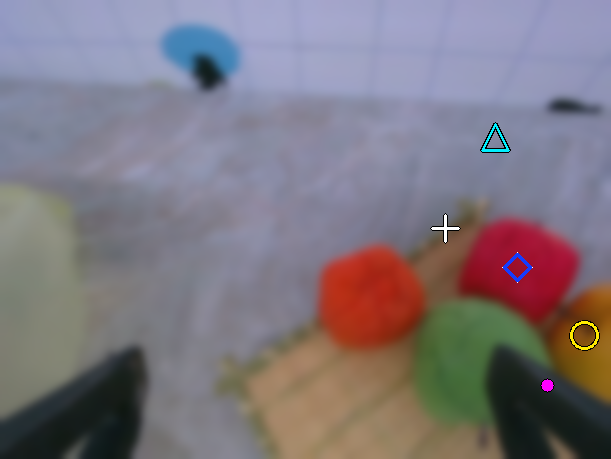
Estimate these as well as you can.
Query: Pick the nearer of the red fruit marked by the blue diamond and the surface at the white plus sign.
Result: The red fruit marked by the blue diamond
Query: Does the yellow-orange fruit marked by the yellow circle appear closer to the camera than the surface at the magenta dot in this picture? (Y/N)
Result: N
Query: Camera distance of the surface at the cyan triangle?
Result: Approximately 340 millimeters
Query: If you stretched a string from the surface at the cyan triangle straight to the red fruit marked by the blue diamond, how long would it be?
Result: Approximately 182 millimeters
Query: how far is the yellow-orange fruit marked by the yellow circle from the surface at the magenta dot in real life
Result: Approximately 149 millimeters
